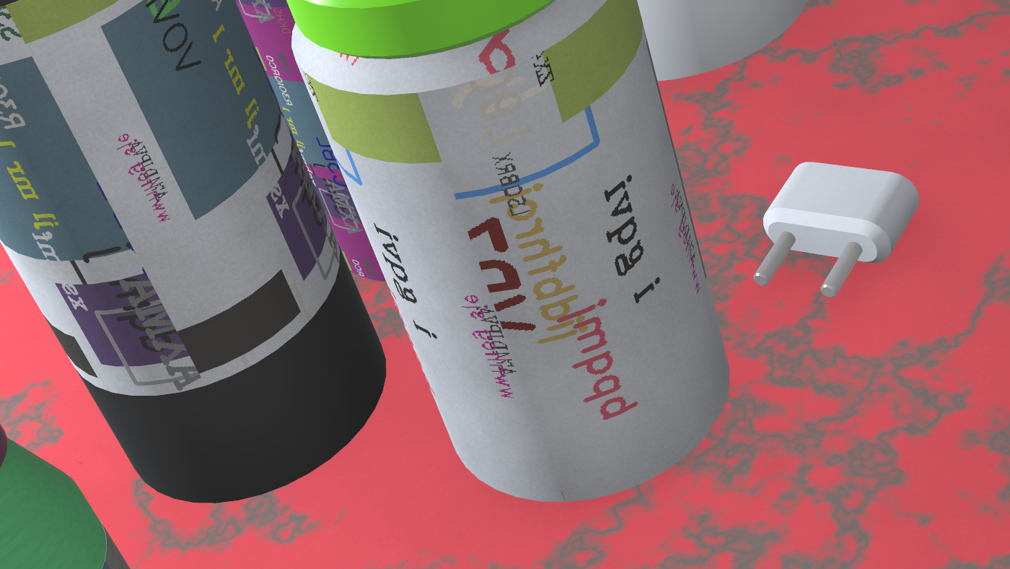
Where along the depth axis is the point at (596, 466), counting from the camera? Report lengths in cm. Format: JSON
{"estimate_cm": 38.4}
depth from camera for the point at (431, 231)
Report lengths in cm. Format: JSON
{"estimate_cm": 34.4}
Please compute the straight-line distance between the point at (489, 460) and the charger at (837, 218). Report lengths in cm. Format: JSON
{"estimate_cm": 11.5}
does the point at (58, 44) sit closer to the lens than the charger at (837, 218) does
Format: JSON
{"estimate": true}
